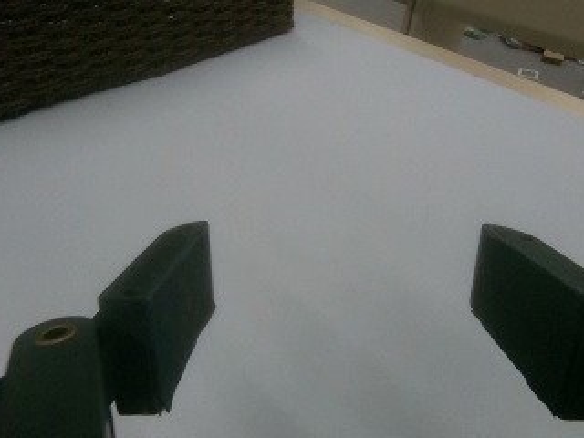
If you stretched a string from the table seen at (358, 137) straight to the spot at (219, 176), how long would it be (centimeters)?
11.9

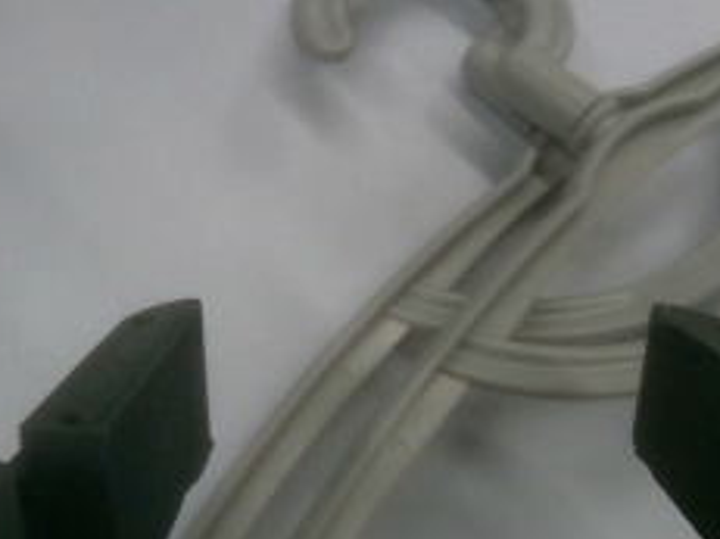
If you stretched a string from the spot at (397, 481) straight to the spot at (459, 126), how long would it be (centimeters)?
8.8

